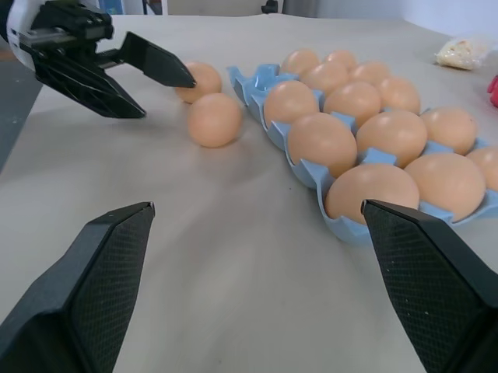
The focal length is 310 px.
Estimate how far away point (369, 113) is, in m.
0.238
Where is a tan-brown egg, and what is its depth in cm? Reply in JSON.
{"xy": [319, 139], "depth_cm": 19.0}
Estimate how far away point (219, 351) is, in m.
0.130
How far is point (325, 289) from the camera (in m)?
0.157
